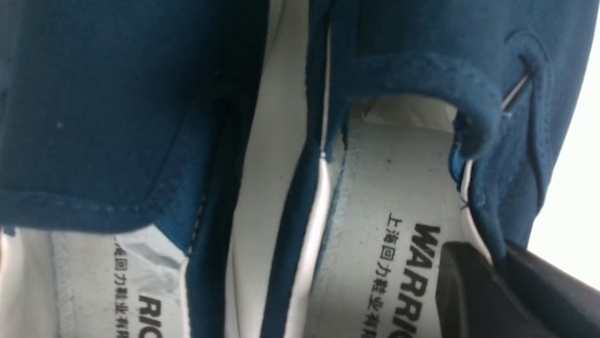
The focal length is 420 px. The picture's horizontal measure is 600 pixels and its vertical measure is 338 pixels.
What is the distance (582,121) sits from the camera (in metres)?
0.16

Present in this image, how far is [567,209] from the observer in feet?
0.56

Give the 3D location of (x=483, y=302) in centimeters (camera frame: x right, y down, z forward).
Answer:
(3.9, 2.7, 9.1)

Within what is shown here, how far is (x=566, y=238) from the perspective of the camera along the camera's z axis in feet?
0.57

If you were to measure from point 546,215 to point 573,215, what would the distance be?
0.036 ft

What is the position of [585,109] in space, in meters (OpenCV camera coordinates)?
(0.109, -0.024, 0.163)

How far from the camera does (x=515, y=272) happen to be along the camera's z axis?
99 mm

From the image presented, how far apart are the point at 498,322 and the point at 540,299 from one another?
1.2 cm

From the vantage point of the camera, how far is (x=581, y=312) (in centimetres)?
7.6

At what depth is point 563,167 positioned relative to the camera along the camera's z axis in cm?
16.8

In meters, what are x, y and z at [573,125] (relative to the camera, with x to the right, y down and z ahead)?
(0.105, -0.018, 0.165)

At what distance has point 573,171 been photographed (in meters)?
0.17

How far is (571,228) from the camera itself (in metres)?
0.17

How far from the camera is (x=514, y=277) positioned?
9.8 centimetres
